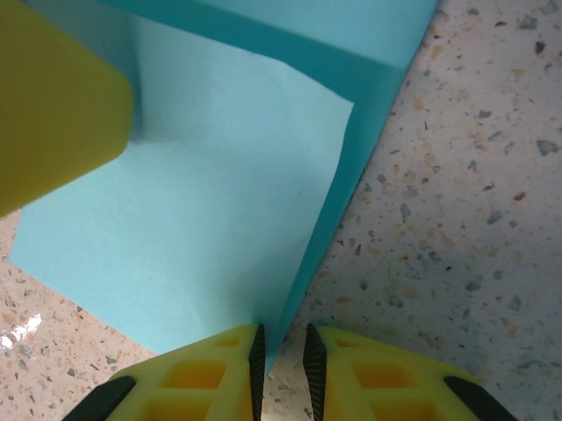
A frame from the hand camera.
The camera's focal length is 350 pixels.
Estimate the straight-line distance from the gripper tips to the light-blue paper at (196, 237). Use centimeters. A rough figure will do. about 4 cm
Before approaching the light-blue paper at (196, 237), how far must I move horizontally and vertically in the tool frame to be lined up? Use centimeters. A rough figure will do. left: 3 cm, then up: 2 cm
